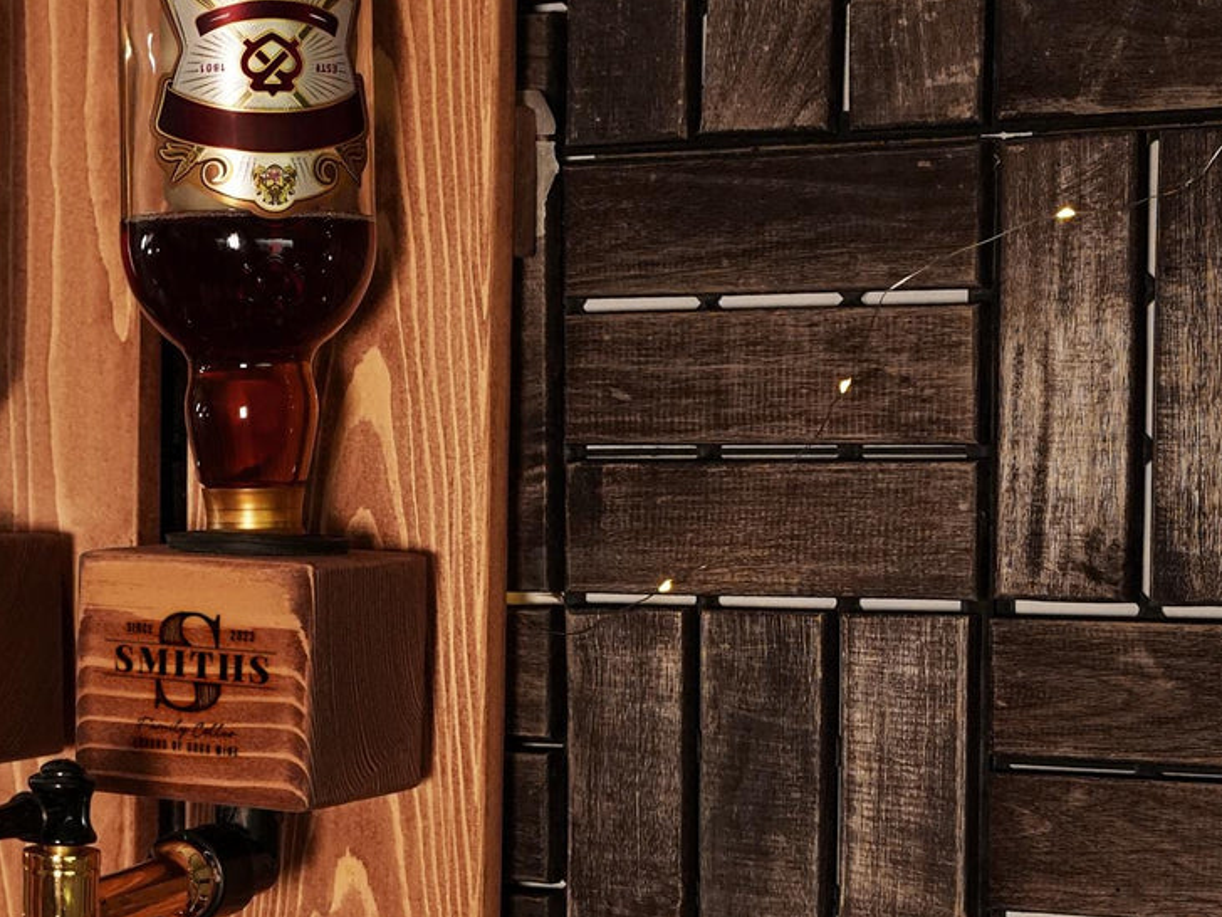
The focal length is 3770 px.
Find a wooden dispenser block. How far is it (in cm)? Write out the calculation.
Pixel: (252, 675)
Endpoints: (76, 672), (427, 681)
Apparent size = √((427 - 76)² + (681 - 672)²) = 351 px
Actual size ≈ 11.8 cm
Depth = focal length · actual size / apparent size = 3770 · 11.8 / 351 = 126.7 cm
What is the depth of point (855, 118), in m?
1.284
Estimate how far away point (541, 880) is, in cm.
136.1
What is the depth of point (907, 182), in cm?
127.7
